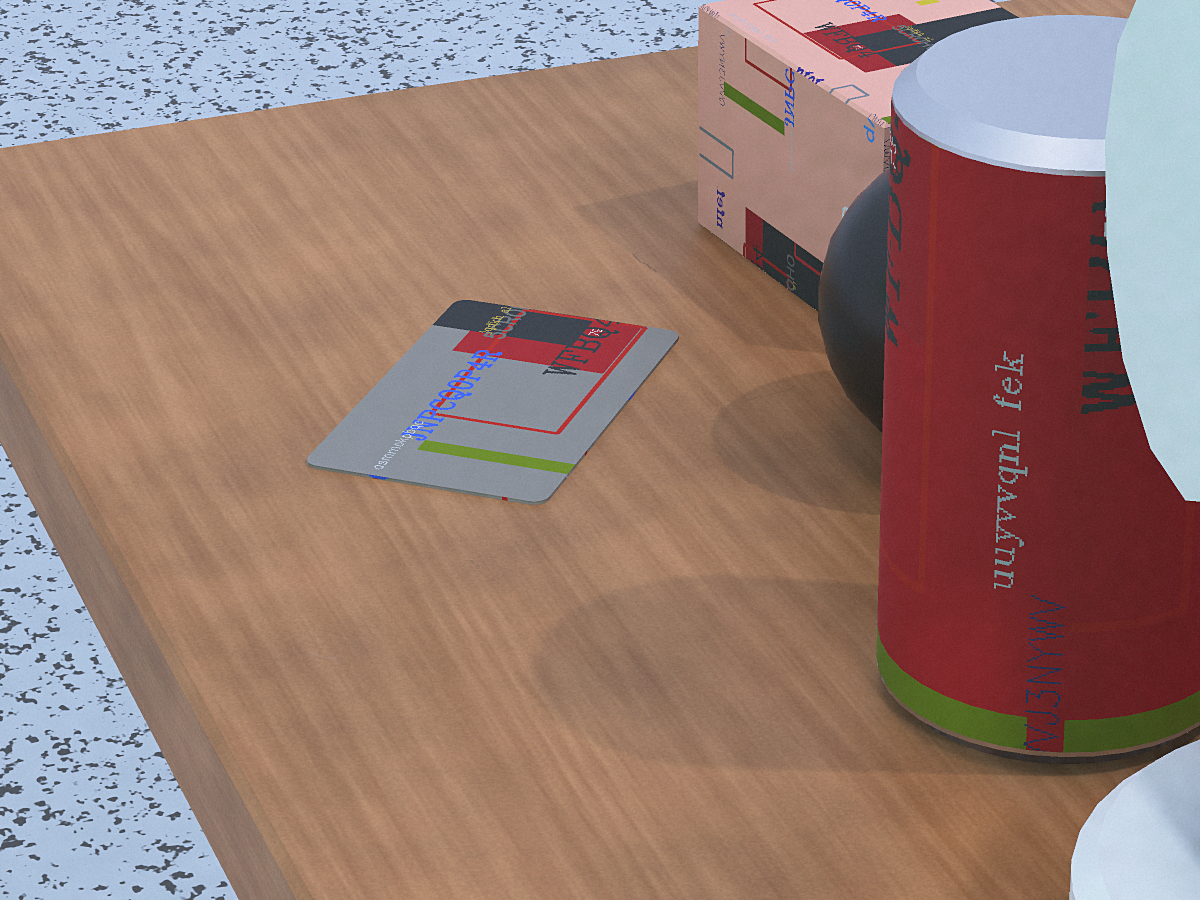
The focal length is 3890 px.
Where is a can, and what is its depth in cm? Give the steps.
Pixel: (1022, 419)
Opposite edges: (1038, 16), (1038, 762)
Size in pixels = 762 - 16 = 746 px
Physical size ≈ 13.4 cm
Distance from the camera = focal length * physical size / size in pixels = 3890 * 13.4 / 746 = 69.9 cm
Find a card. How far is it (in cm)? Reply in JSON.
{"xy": [495, 402], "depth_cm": 83.4}
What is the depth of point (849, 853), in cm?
67.8
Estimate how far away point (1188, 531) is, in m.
0.68
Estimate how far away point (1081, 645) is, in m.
0.69
